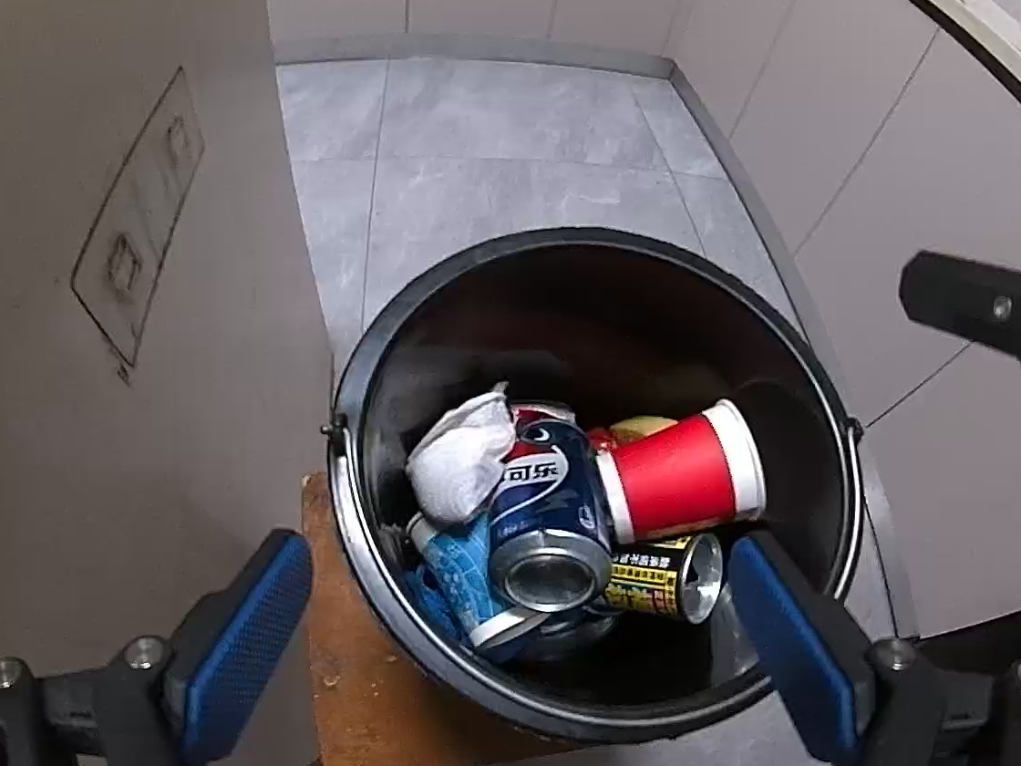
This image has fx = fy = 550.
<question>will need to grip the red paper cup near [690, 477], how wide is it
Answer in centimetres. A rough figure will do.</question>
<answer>6 centimetres</answer>
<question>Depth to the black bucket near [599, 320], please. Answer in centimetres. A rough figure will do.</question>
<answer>32 centimetres</answer>
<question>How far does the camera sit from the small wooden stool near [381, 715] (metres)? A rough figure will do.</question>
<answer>0.35 metres</answer>
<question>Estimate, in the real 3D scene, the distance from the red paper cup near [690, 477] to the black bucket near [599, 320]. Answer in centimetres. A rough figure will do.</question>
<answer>11 centimetres</answer>
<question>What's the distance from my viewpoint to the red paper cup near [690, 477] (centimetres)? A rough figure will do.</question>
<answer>27 centimetres</answer>
